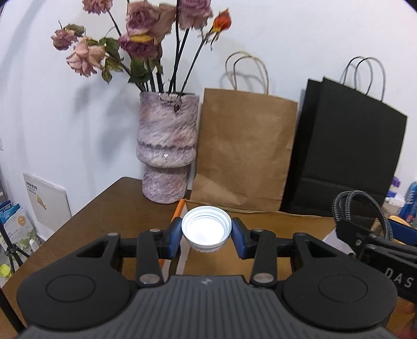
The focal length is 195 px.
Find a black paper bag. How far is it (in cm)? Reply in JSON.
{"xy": [346, 156], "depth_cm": 31.6}
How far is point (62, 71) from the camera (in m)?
0.47
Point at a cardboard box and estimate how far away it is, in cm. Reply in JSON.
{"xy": [272, 221], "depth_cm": 33.7}
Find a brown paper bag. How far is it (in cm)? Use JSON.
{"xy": [245, 149], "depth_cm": 39.7}
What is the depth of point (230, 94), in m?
0.38
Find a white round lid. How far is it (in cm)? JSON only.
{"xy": [206, 229], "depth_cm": 14.4}
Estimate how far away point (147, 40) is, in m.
0.22
